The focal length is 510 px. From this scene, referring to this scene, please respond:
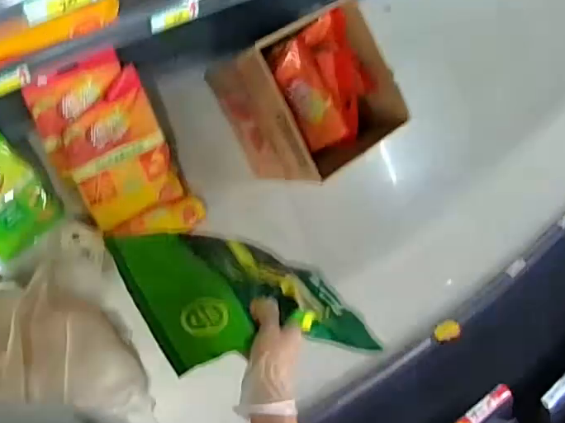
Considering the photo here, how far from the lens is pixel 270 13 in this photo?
1.212 m

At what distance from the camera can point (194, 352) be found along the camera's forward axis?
20.16 inches

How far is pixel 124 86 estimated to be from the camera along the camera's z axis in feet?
3.586

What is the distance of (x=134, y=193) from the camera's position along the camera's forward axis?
114.7 centimetres

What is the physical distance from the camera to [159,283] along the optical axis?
0.570 meters

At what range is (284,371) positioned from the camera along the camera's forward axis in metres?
0.499

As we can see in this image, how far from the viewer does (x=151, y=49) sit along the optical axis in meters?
1.145

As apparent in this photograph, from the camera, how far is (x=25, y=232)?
42.75 inches
